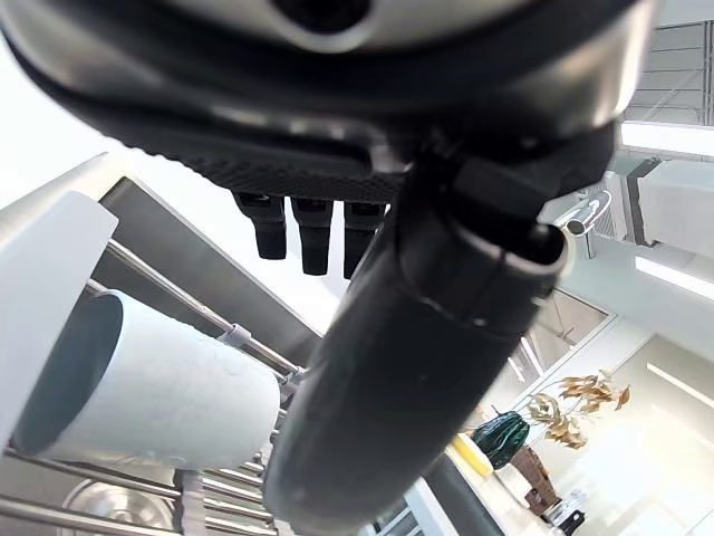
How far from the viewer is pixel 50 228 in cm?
18.0

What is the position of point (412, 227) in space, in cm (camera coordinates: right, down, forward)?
(0.6, -0.9, 5.4)

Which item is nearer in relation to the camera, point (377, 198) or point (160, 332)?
point (377, 198)

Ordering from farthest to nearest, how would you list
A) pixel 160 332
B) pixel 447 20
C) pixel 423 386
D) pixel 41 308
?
pixel 160 332
pixel 41 308
pixel 423 386
pixel 447 20

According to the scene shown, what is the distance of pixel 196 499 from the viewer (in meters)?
0.199

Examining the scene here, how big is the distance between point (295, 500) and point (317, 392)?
2.9cm

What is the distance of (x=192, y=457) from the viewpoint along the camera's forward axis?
18.6cm

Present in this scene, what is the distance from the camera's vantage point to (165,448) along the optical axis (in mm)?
175

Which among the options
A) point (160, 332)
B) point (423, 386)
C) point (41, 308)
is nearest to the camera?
point (423, 386)

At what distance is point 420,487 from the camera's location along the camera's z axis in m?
0.353

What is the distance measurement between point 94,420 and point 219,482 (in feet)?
0.329

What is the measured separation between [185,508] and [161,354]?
0.091 m

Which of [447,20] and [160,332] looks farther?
[160,332]

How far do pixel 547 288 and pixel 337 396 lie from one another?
42 millimetres

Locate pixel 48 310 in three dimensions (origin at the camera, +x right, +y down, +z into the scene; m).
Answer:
(-0.130, 0.012, 0.135)

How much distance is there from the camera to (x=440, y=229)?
0.167 feet

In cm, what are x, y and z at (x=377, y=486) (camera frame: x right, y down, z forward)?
(0.1, 4.4, 7.2)

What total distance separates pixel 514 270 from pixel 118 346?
0.188m

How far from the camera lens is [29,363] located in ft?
0.364

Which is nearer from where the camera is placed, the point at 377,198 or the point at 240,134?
the point at 240,134

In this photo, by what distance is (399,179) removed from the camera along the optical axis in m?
0.063

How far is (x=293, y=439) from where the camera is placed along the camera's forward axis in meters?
0.074

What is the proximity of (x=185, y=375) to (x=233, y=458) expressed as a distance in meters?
0.061
